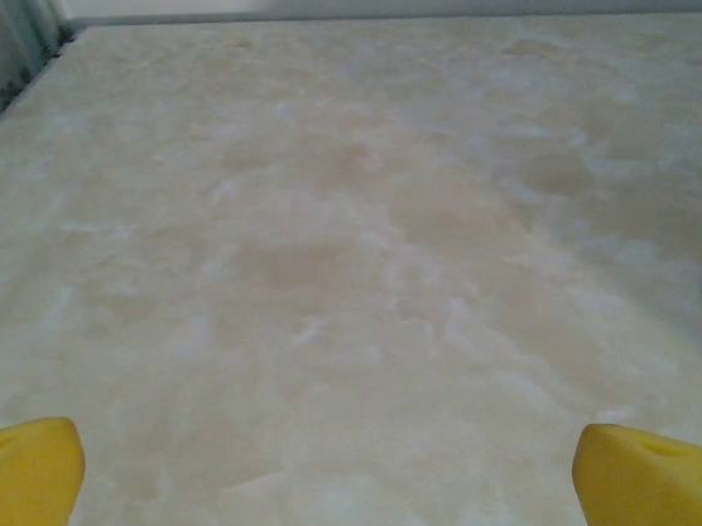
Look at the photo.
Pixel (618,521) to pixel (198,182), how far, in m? 0.247
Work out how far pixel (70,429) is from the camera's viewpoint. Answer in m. 0.089
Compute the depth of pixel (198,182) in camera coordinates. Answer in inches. 10.8
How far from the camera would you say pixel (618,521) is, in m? 0.084
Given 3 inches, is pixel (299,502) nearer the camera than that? no
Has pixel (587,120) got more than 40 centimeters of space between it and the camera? no
